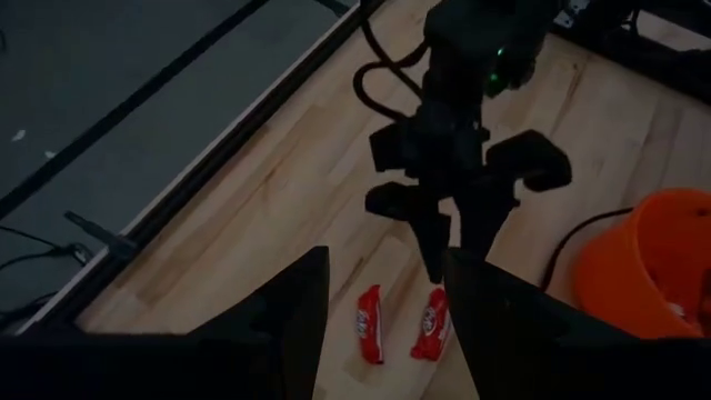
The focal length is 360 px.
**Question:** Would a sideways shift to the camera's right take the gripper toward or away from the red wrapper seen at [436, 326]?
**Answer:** Toward.

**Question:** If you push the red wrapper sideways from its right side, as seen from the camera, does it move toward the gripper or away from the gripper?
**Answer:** Toward the gripper.

